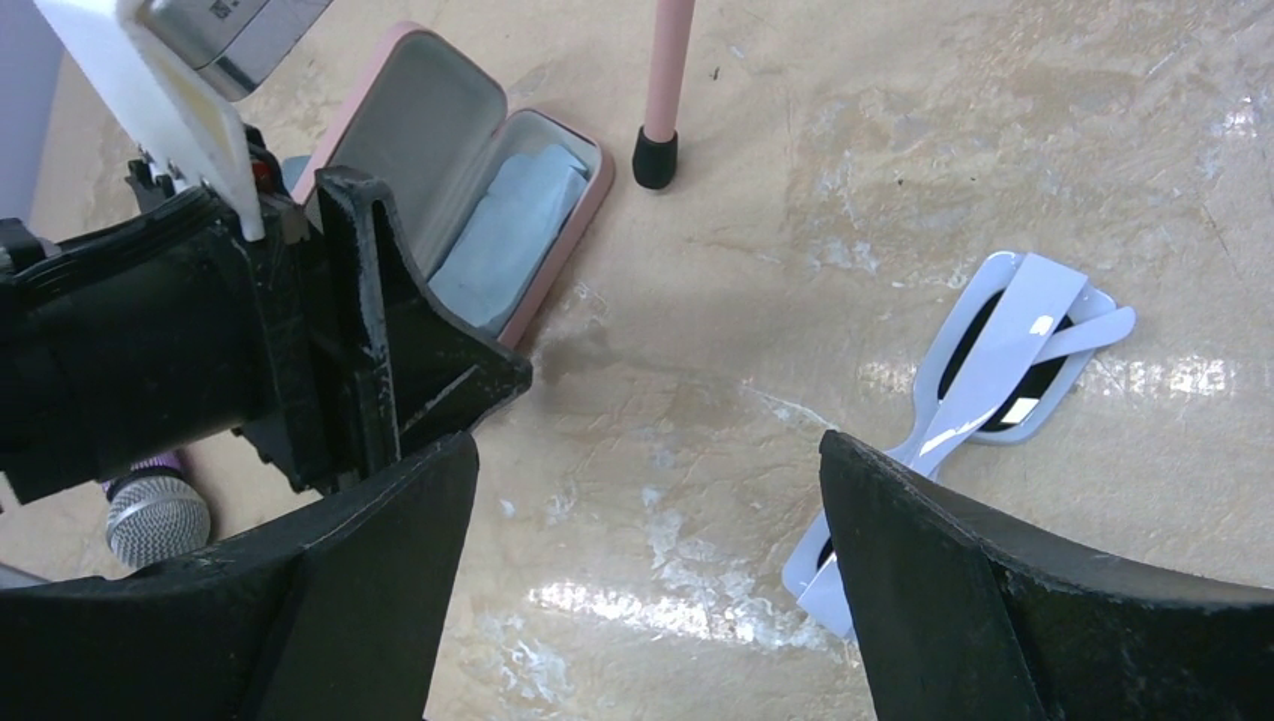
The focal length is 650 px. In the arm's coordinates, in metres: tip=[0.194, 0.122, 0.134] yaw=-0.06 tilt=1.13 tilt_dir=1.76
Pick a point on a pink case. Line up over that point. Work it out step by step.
Pink case: pixel (427, 131)
Going straight down, the gripper lands at: (790, 507)
Gap right in the image ≈ -0.148 m
Gap up in the image ≈ 0.175 m
Image right, in the arm's axes = (cos(yaw), sin(yaw)) = (cos(-0.06), sin(-0.06)) = (0.998, -0.060)
Image up, in the arm's axes = (-sin(yaw), cos(yaw)) = (0.060, 0.998)
Move = gap right × image right + gap up × image up = -0.148 × (0.998, -0.060) + 0.175 × (0.060, 0.998) = (-0.137, 0.184) m
New position = tip + move = (0.194, 0.122) + (-0.137, 0.184) = (0.057, 0.306) m
Distance to move = √((-0.137)² + 0.184²) = 0.229 m
Lined up before moving (within 0.02 m)? 0.229 ≥ 0.02, so no
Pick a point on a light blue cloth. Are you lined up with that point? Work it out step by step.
Light blue cloth: pixel (480, 281)
Going straight down, the gripper lands at: (790, 507)
Gap right in the image ≈ -0.147 m
Gap up in the image ≈ 0.114 m
Image right, in the arm's axes = (cos(yaw), sin(yaw)) = (cos(-0.06), sin(-0.06)) = (0.998, -0.060)
Image up, in the arm's axes = (-sin(yaw), cos(yaw)) = (0.060, 0.998)
Move = gap right × image right + gap up × image up = -0.147 × (0.998, -0.060) + 0.114 × (0.060, 0.998) = (-0.140, 0.123) m
New position = tip + move = (0.194, 0.122) + (-0.140, 0.123) = (0.054, 0.245) m
Distance to move = √((-0.140)² + 0.123²) = 0.186 m
Lined up (within 0.02 m)? 0.186 ≥ 0.02, so no
